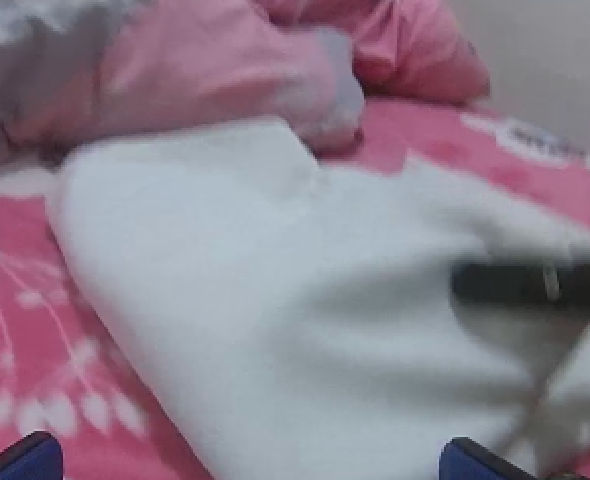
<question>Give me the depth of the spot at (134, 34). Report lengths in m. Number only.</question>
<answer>0.454</answer>
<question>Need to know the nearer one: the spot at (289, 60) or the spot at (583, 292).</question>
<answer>spot at (583, 292)</answer>
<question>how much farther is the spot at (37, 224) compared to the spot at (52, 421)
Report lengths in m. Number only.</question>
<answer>0.155</answer>
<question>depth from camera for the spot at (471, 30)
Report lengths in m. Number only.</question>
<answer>1.740</answer>
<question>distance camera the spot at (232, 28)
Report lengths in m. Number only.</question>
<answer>0.504</answer>
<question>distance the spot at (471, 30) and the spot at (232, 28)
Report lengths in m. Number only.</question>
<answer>1.464</answer>
